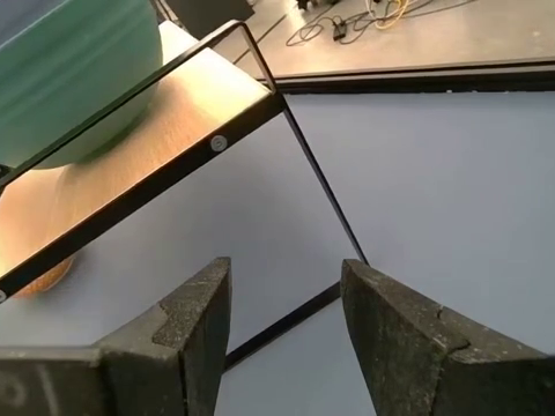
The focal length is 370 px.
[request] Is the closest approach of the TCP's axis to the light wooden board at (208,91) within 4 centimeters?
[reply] No.
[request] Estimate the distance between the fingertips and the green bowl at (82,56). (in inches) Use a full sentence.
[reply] The distance from the fingertips to the green bowl at (82,56) is 6.0 inches.
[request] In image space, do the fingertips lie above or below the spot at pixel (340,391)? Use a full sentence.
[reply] The fingertips appear above the spot at pixel (340,391) in the camera image.
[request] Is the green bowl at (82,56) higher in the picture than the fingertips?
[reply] Yes.
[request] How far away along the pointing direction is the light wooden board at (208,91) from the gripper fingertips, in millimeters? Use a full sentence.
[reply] The approach depth from the fingertips to the light wooden board at (208,91) is about 140 millimeters.
